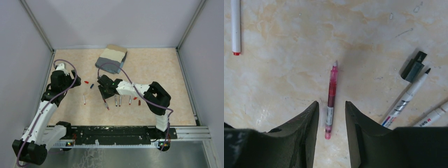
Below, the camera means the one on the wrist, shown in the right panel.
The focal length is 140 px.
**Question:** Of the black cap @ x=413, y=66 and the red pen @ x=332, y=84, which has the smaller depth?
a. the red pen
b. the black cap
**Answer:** b.

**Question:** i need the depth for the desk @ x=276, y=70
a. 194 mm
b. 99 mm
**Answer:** a.

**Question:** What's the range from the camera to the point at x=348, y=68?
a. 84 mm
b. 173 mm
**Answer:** b.

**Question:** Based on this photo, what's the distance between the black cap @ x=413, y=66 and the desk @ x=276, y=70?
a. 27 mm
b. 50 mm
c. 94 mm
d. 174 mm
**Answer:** d.

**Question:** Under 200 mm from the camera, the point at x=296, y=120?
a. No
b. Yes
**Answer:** b.

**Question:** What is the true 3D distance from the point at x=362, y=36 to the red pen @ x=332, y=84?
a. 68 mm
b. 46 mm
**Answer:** a.

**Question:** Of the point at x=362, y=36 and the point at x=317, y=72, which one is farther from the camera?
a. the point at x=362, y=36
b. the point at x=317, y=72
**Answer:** b.

